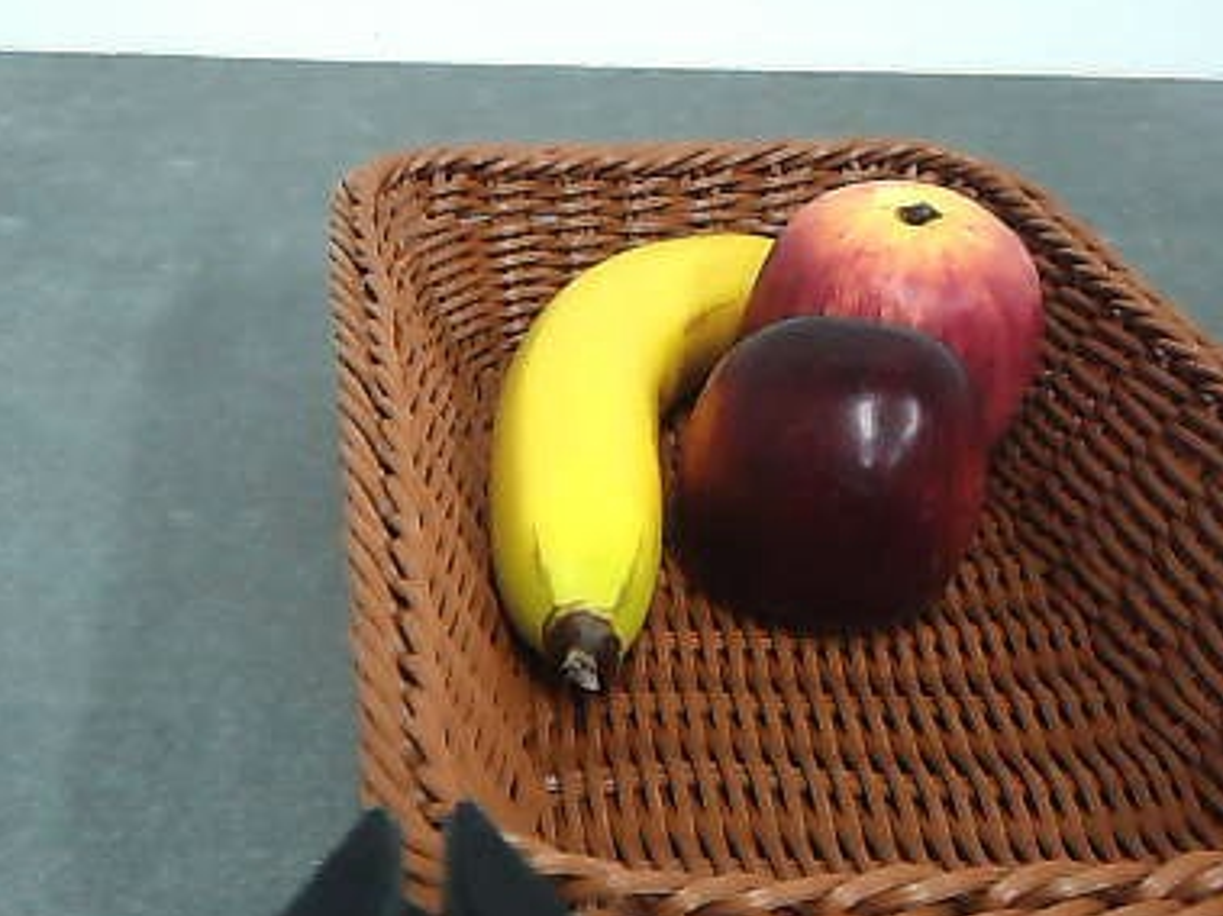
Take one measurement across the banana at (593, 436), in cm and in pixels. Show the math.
Real size ≈ 3.8 cm
Edges: (498, 404), (660, 459)
Apparent size = √((660 - 498)² + (459 - 404)²) = 171 px
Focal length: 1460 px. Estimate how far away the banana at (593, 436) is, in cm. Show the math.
Distance from the camera = focal length × real size / apparent size = 1460 × 3.8 / 171 = 32.4 cm
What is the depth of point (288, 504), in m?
0.38
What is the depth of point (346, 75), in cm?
68.0
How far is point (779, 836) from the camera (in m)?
0.27
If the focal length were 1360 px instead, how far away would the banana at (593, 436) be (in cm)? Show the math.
Distance from the camera = focal length × real size / apparent size = 1360 × 3.8 / 171 = 30.2 cm
